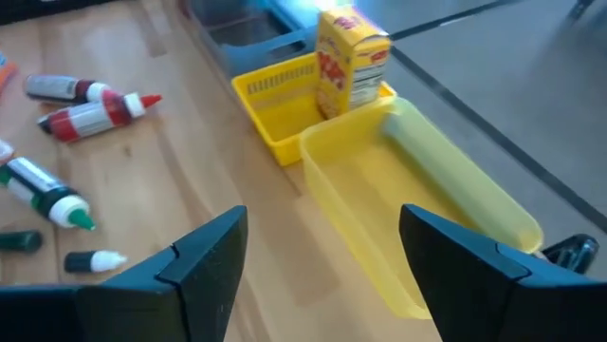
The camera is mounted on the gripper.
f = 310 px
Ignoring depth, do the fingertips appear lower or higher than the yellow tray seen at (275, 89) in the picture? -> lower
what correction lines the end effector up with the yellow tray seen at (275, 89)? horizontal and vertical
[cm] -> left 4.3 cm; up 1.3 cm
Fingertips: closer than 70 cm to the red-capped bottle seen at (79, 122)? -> yes
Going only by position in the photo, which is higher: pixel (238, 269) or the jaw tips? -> the jaw tips
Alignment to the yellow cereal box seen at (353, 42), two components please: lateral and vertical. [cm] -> right 3.5 cm; up 6.5 cm
